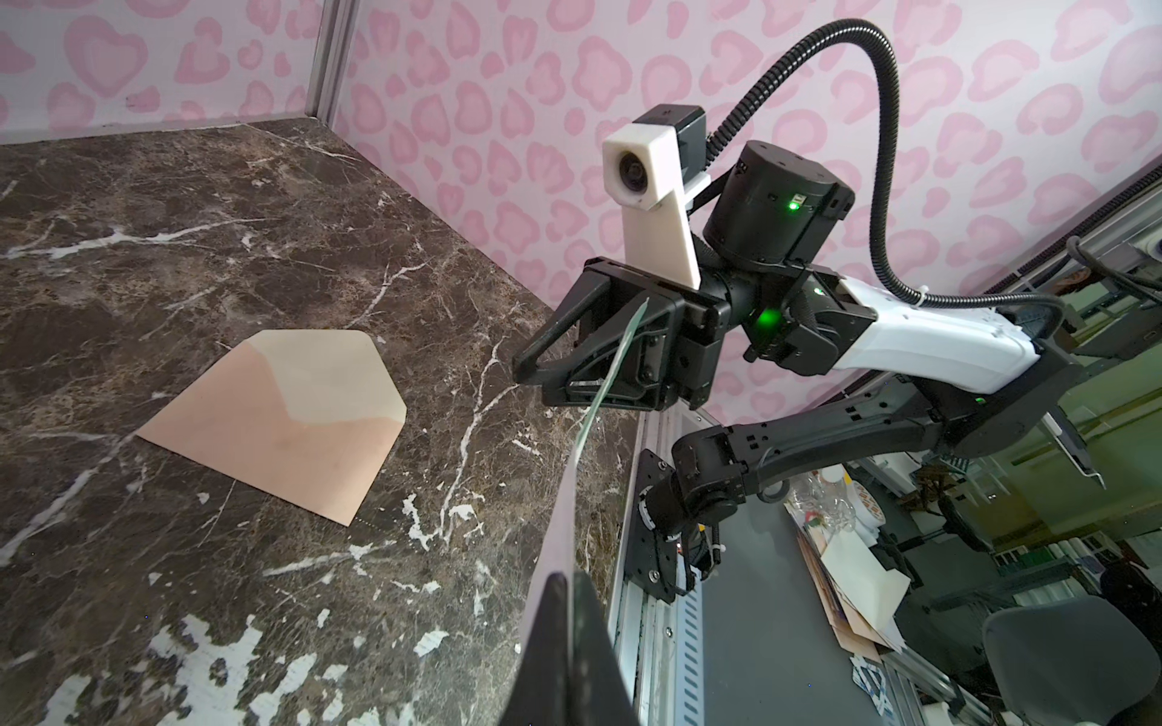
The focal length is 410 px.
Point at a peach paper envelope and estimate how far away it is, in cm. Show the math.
Location: (292, 414)
Edges: (245, 483), (313, 329)
Size in pixels = √((313 - 245)² + (483 - 329)²) = 168 px
Physical size ≈ 15.3 cm
Depth = focal length · physical size / size in pixels = 410 · 15.3 / 168 = 37.3 cm
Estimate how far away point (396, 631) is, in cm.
31.5
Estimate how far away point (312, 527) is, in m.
0.33
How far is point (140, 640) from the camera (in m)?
0.24
